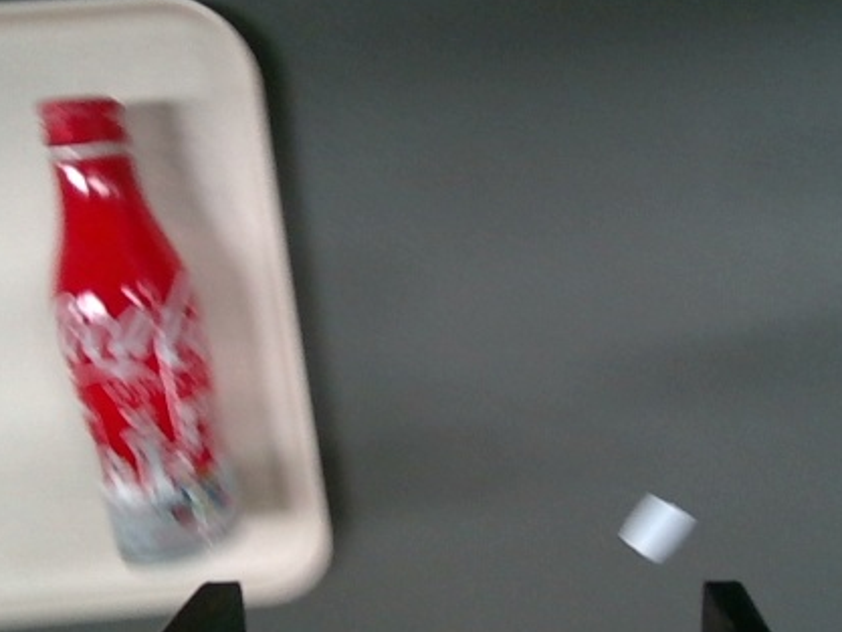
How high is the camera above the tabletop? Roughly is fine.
Around 34 centimeters.
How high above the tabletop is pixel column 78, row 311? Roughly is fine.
Around 5 centimeters.
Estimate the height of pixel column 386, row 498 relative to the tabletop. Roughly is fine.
Around 0 centimeters.
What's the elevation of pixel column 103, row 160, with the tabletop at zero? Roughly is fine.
Around 3 centimeters.
